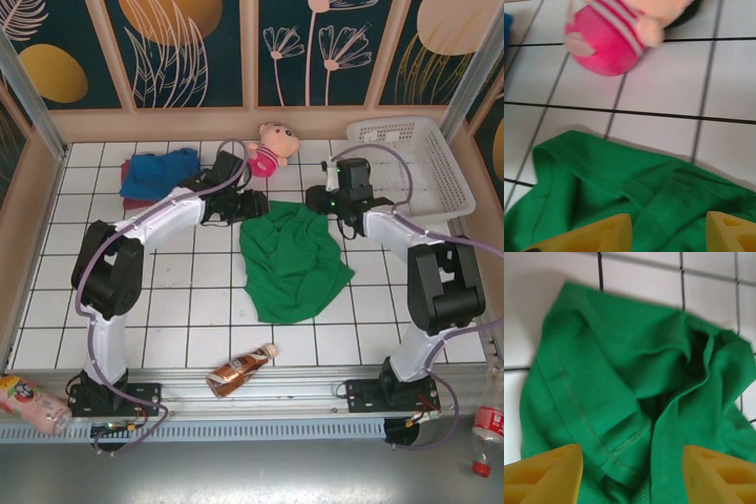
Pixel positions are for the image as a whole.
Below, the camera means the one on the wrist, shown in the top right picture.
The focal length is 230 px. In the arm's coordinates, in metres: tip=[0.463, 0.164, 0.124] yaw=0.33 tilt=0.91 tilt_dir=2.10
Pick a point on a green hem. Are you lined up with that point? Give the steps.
Green hem: pixel (622, 202)
Going straight down, the gripper lands at: (697, 233)
Offset right in the image ≈ -0.068 m
Offset up in the image ≈ 0.029 m
Image right, in the arm's axes = (cos(yaw), sin(yaw)) = (cos(0.33), sin(0.33)) = (0.946, 0.324)
Image up, in the arm's axes = (-sin(yaw), cos(yaw)) = (-0.324, 0.946)
Move = offset right · image right + offset up · image up = -0.068 · (0.946, 0.324) + 0.029 · (-0.324, 0.946) = (-0.074, 0.005) m
New position = tip + move = (0.463, 0.164) + (-0.074, 0.005) = (0.389, 0.169) m
Distance to move = √((-0.074)² + 0.005²) = 0.074 m
Lined up (within 0.02 m)? 0.074 ≥ 0.02, so no
